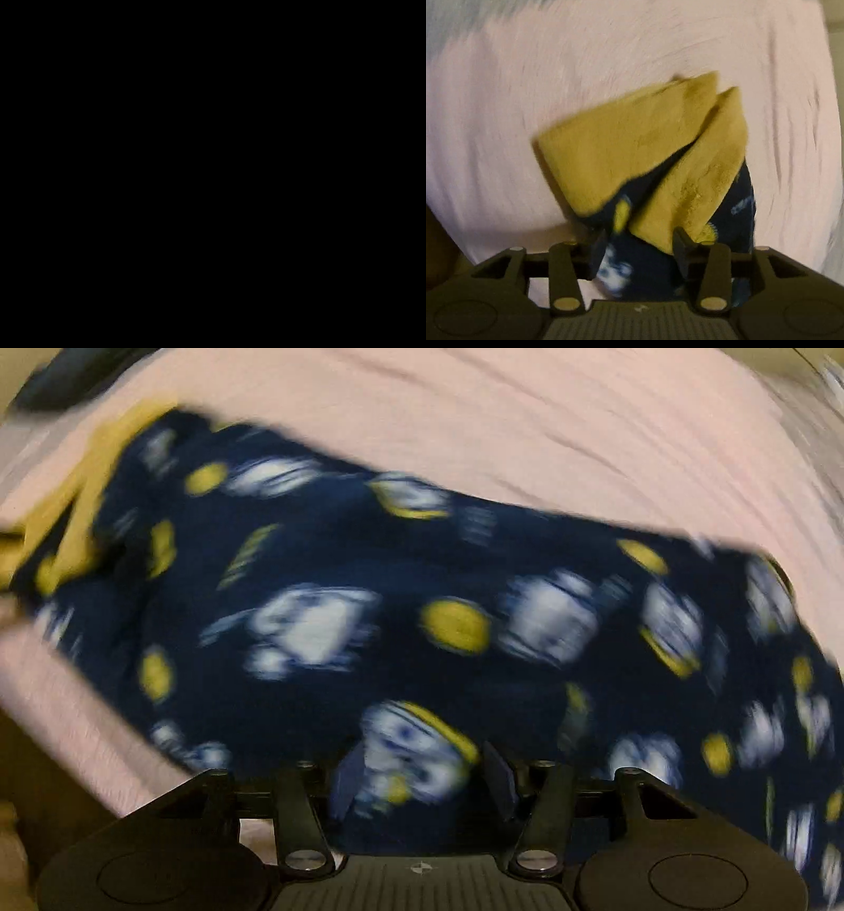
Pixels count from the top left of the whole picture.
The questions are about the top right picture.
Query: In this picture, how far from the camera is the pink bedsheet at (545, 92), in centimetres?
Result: 16.2 cm
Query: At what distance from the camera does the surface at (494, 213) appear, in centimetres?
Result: 14.7 cm
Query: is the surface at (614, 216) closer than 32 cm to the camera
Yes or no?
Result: yes
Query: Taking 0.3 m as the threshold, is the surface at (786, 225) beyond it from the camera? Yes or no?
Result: yes
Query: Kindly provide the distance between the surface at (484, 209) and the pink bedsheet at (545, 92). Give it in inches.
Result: 3.5 in
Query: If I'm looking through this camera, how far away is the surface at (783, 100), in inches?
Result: 17.1 in
